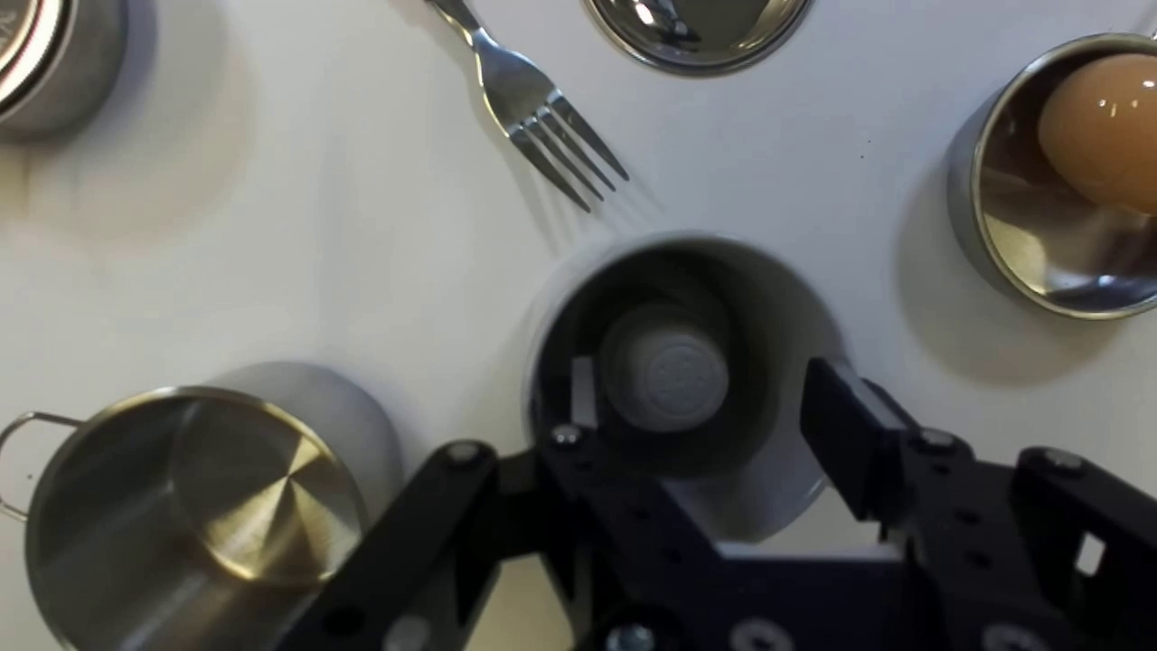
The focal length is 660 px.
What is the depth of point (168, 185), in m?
0.24
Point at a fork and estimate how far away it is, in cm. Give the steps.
Pixel: (528, 105)
Edge pixels: (494, 118), (545, 76)
Size in pixels = √((545 - 494)² + (118 - 76)²) = 66 px
Physical size ≈ 2.4 cm
Distance = focal length × physical size / size in pixels = 660 × 2.4 / 66 = 24.0 cm
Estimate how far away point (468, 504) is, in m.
0.10
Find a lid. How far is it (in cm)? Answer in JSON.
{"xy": [697, 37], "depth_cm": 24.0}
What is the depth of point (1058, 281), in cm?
25.1
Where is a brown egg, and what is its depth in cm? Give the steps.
Pixel: (1098, 118)
Edge pixels: (1097, 61), (1097, 202)
Size in pixels = 202 - 61 = 141 px
Physical size ≈ 4.8 cm
Distance = focal length × physical size / size in pixels = 660 × 4.8 / 141 = 22.5 cm
